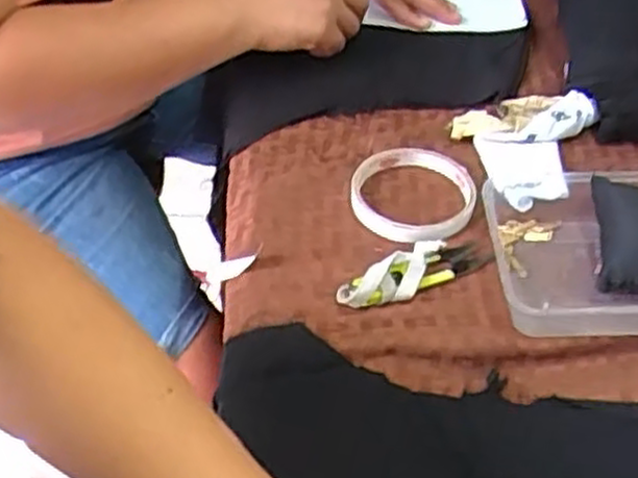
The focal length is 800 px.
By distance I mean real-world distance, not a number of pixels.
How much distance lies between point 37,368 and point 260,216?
0.743ft

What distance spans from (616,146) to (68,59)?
398mm

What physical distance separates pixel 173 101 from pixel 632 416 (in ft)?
1.82

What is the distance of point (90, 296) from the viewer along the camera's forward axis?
0.36 metres

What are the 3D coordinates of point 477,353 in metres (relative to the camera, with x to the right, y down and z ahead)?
(0.095, 0.068, 0.472)

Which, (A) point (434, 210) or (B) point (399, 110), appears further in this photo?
(B) point (399, 110)

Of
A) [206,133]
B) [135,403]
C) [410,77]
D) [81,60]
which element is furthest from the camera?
[206,133]

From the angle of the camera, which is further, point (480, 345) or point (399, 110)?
point (399, 110)

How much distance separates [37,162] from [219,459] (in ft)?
1.58

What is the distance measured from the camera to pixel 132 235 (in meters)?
0.75

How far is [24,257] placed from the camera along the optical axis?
0.36 metres

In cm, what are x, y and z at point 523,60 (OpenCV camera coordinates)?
(17.2, -15.0, 67.6)

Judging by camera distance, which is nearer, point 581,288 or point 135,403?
point 135,403

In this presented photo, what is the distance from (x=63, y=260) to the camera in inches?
14.45

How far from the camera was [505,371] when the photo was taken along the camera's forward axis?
468 mm

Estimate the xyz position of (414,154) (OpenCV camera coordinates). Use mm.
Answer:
(69, -61, 582)

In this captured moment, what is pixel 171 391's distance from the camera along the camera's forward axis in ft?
1.15

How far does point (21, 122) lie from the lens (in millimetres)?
575

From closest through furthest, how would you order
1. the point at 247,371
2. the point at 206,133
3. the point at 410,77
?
the point at 247,371 → the point at 410,77 → the point at 206,133

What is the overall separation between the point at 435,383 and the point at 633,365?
12.6cm

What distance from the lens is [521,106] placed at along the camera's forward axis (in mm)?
604

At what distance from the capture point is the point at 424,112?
24.46 inches

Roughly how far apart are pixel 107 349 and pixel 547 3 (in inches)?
21.89
